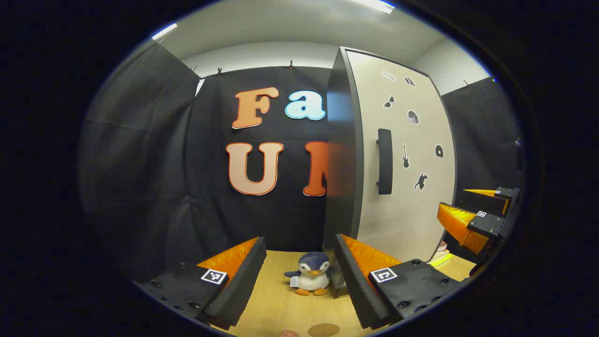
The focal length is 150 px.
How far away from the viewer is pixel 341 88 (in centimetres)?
38.2

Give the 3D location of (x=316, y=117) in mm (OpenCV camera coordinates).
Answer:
(78, -341, 793)

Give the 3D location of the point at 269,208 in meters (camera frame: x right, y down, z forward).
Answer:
(-0.170, 0.220, 0.747)

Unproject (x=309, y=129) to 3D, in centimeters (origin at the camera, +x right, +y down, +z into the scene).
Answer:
(3.8, -25.1, 77.5)

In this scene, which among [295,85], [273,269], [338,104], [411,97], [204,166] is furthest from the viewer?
[295,85]

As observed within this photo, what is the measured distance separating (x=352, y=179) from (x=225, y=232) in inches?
32.57

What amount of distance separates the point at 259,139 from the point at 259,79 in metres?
0.50

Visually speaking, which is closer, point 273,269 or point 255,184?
point 273,269

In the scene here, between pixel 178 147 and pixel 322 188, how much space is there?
819 mm

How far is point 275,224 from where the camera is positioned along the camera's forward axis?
75.0 cm

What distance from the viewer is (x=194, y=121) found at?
68.5 cm

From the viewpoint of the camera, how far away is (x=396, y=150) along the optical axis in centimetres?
28.2

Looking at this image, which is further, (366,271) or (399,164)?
(399,164)

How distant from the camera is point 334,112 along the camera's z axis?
0.49m

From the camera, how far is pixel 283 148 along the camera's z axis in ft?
2.47

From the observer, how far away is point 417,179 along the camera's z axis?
0.908 feet

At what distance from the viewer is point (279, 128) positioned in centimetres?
77.3

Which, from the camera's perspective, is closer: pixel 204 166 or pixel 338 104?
pixel 338 104

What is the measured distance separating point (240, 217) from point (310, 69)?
1.15 m

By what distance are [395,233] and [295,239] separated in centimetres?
59.3

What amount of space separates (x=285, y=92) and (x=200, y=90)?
589mm

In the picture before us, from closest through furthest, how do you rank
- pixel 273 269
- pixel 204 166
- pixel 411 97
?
1. pixel 411 97
2. pixel 273 269
3. pixel 204 166

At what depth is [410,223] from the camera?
28.0 centimetres
